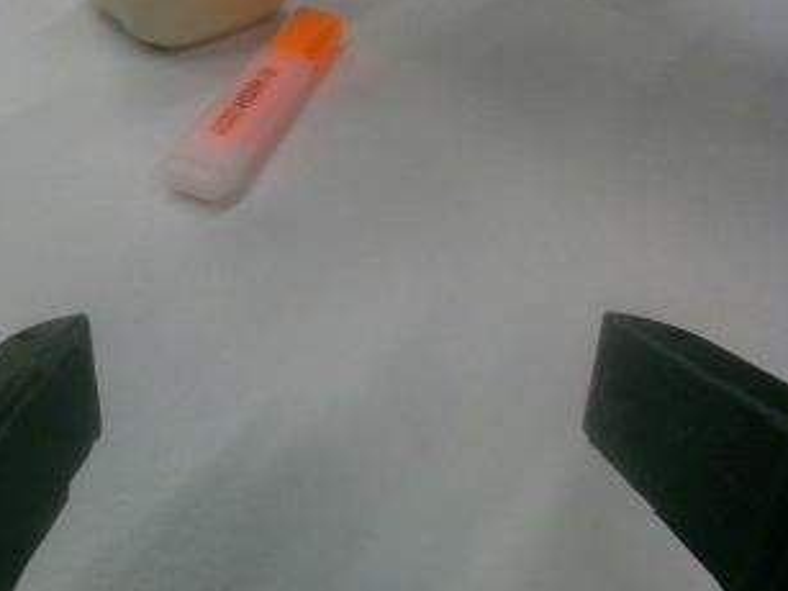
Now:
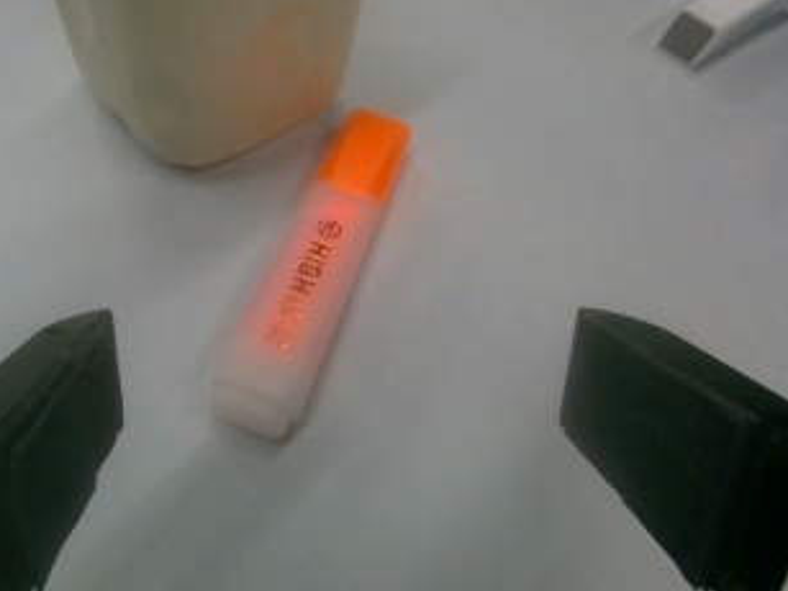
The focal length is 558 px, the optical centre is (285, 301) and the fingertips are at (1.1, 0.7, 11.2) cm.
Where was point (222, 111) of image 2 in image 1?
out of view
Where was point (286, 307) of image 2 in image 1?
[228, 114]
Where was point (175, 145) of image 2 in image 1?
[149, 22]
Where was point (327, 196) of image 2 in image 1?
[268, 53]
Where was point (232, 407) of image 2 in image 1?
[183, 176]
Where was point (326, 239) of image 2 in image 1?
[263, 78]
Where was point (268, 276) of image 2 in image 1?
[217, 101]
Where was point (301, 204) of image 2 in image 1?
[248, 62]
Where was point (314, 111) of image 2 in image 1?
[266, 16]
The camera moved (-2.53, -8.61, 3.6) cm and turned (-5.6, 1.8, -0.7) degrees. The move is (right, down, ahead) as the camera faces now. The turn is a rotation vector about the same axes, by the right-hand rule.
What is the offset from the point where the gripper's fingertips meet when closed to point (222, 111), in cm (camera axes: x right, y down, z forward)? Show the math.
Match in image 1: out of view, so can't triangulate
Estimated depth ≈ 16.6 cm
Right of the camera = (x − centre x) × depth ÷ focal length = (222 − 285) × 16.6 ÷ 558 = -1.9 cm
Down from the camera = (y − centre y) × depth ÷ focal length = (111 − 301) × 16.6 ÷ 558 = -5.7 cm
From the fingertips = (right, down, depth) − fingertips = (-1.9, -5.7, 16.6) − (1.1, 0.7, 11.2) = (-3.0, -6.4, 5.4) cm
Between the fingers? no
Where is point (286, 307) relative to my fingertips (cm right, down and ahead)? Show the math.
Match in image 1: (228, 114)
Lens distortion: small
With the camera's turn undone = (228, 114) rotated by (5.6, -1.8, 0.7) degrees = (210, 49)
Shift in y = 49 − 307 = -258 px
Pixels from centre = 49 − 301 = -252 px
Depth = (focal length × move down − pixels from centre × move ahead) ÷ shift = (558 × (-8.61) − (-252) × 3.6) ÷ (-258) = (-4804.38 − (-907.2)) ÷ (-258) = -3897.18 ÷ (-258) = 15.1 cm
Right of the camera = (x − centre x) × depth ÷ focal length = (286 − 285) × 15.1 ÷ 558 = 0.0 cm
Down from the camera = (y − centre y) × depth ÷ focal length = (307 − 301) × 15.1 ÷ 558 = 0.2 cm
From the fingertips = (right, down, depth) − fingertips = (0.0, 0.2, 15.1) − (1.1, 0.7, 11.2) = (-1.1, -0.5, 3.9) cm
Between the fingers? no
